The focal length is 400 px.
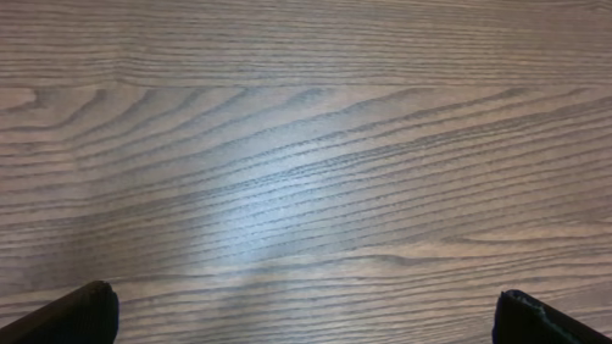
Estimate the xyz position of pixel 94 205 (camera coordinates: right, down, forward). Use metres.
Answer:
(-0.129, 0.020, 0.242)

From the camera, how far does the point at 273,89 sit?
282mm

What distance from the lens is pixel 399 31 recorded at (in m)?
0.316

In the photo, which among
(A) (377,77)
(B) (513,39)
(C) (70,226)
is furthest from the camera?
(B) (513,39)

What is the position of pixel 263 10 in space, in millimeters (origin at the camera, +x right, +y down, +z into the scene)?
(-31, -119, 290)

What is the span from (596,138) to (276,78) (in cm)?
29.4

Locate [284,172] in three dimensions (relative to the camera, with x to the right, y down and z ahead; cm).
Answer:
(-1.5, 0.0, 27.5)

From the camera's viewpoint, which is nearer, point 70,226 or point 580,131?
point 70,226

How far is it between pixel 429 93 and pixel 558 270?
0.587ft

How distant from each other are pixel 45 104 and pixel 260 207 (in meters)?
0.148

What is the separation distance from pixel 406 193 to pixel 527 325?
216 millimetres

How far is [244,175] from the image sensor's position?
0.268m

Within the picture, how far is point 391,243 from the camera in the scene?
0.287 meters

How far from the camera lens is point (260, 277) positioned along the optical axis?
0.261m

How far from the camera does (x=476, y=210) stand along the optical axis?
0.309 meters

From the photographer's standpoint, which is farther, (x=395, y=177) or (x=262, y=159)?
(x=395, y=177)

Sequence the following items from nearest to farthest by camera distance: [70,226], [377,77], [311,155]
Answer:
[70,226]
[311,155]
[377,77]

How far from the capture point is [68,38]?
253 millimetres

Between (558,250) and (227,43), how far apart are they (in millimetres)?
310

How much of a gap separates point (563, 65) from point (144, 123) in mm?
360

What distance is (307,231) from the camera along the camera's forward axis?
0.273 metres

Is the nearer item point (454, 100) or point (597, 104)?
point (454, 100)

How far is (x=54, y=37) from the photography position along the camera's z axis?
0.251 m
